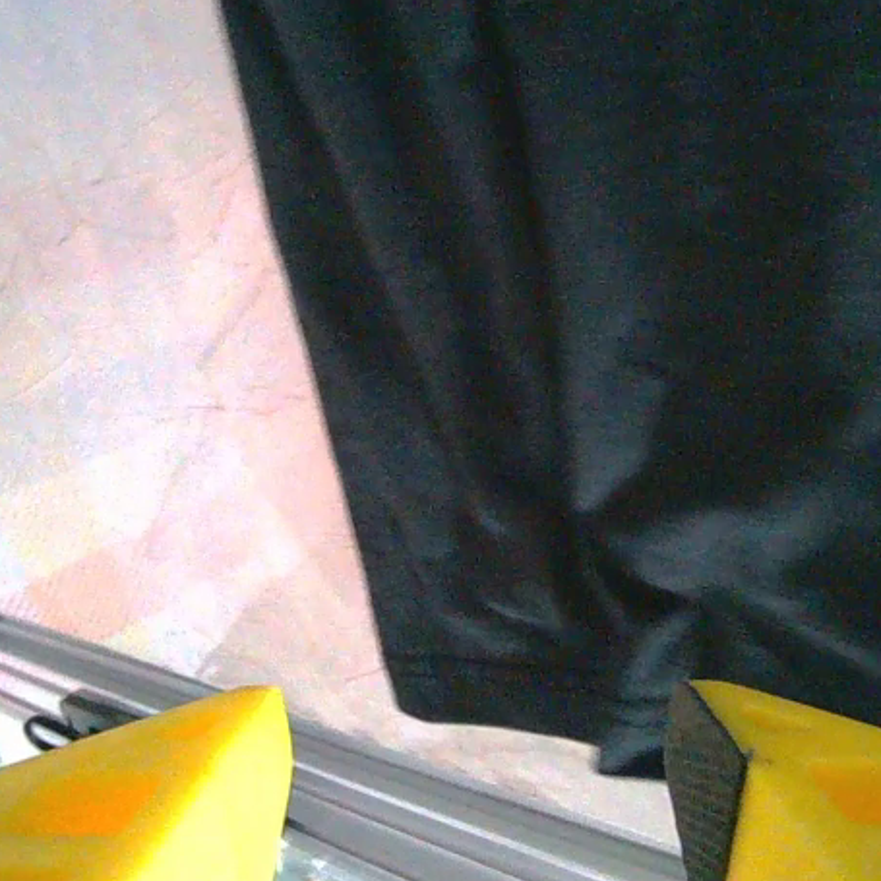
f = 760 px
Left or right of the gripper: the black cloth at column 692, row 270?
Right.
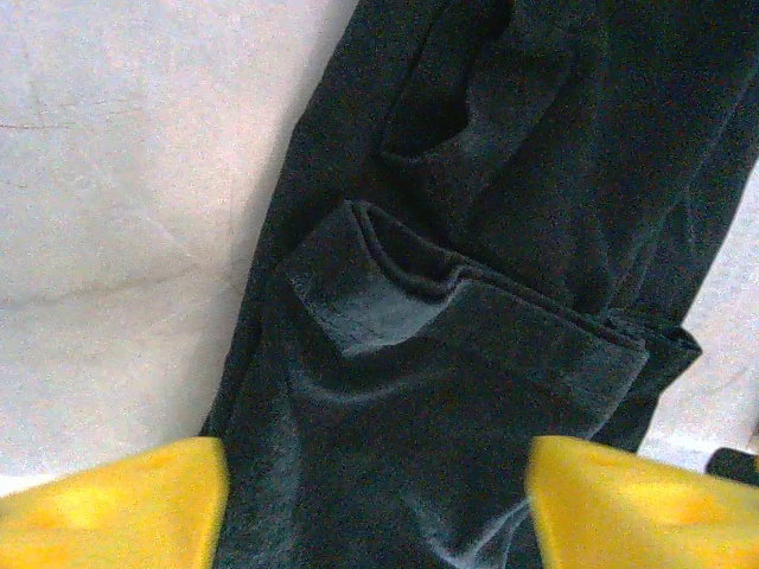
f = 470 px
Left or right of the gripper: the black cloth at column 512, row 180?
Right.
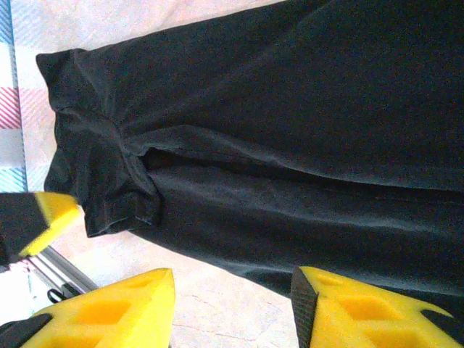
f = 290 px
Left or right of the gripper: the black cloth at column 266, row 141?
Right.
